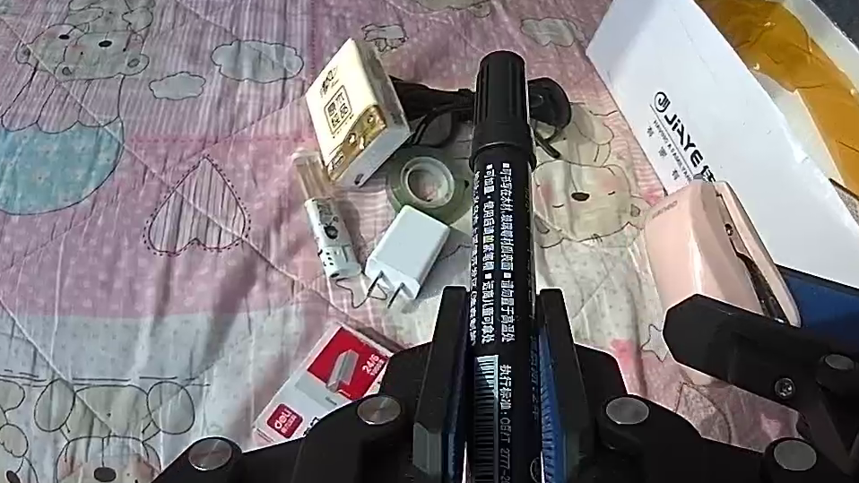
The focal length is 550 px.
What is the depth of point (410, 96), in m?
0.353
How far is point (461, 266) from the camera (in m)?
0.308
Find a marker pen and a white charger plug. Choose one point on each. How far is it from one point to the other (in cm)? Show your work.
Marker pen: pixel (498, 271), depth ≈ 11.0 cm
White charger plug: pixel (403, 258), depth ≈ 28.2 cm
Offset in the image plane ≈ 5.8 cm
Depth offset = 28.2 - 11.0 = 17.2 cm
Straight-line distance = √(offset in the image plane² + depth offset²) = √(5.8² + 17.2²) = 18.2 cm
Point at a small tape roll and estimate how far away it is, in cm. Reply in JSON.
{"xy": [425, 186], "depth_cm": 33.8}
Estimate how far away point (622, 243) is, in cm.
35.9
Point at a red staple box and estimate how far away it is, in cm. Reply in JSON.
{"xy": [326, 383], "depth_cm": 23.0}
